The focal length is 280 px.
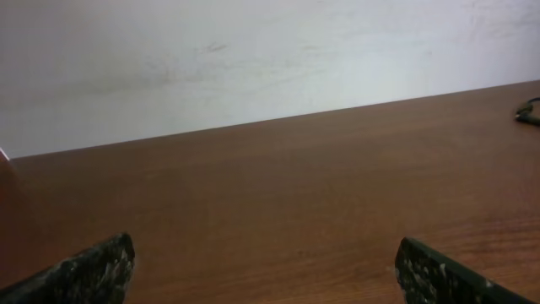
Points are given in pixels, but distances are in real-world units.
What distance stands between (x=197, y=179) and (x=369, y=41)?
43.8cm

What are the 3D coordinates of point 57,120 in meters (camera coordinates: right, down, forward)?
(-0.460, -0.070, 0.587)

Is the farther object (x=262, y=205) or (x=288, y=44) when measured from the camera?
(x=288, y=44)

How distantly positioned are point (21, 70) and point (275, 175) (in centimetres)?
54.2

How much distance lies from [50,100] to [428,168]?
0.722 m

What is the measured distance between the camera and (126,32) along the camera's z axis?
1.692ft

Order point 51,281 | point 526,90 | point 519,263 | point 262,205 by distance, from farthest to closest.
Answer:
point 526,90, point 262,205, point 519,263, point 51,281

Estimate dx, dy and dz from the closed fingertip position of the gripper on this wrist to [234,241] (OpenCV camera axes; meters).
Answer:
(-0.041, 0.073, 0.231)

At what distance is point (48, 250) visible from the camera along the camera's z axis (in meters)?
0.351

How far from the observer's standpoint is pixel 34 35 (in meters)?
0.504

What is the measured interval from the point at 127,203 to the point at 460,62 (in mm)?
720

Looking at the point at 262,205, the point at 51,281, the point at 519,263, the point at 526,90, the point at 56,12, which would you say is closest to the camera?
the point at 51,281

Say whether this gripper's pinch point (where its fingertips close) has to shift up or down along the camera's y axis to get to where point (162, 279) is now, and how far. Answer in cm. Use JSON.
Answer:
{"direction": "down", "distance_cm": 10.2}

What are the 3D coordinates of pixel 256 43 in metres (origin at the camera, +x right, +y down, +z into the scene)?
(-0.027, -0.217, 0.545)

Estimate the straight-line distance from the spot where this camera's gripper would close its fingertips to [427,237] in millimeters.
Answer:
272

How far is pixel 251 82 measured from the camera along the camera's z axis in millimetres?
584

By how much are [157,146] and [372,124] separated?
44.8 centimetres

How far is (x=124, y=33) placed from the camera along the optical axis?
516 millimetres

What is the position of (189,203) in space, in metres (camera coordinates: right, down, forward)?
(-0.119, 0.075, 0.400)

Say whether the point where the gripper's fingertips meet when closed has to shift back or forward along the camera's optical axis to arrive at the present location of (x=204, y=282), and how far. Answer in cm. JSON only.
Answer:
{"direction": "forward", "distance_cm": 18.8}

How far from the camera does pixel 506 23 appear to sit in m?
0.566

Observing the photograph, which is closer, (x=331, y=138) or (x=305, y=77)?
(x=331, y=138)

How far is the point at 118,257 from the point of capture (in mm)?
85

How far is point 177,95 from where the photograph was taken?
584 millimetres

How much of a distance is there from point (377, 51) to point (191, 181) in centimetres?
45.6

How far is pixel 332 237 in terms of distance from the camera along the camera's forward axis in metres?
0.314

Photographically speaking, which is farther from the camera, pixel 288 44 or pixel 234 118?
pixel 234 118
